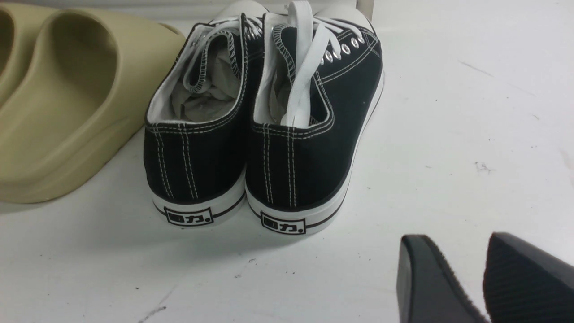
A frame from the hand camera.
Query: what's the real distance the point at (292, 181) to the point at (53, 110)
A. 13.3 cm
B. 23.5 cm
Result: B.
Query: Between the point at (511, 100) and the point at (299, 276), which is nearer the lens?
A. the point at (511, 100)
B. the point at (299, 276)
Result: B.
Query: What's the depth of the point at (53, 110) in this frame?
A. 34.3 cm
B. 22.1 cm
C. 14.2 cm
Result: A.
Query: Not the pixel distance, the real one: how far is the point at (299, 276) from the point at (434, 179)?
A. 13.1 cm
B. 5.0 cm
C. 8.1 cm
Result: A.
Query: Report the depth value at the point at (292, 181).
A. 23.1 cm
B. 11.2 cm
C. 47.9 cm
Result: A.
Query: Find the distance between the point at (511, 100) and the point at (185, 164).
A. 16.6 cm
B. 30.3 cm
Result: B.
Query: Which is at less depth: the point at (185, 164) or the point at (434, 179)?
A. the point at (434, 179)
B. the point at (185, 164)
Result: B.
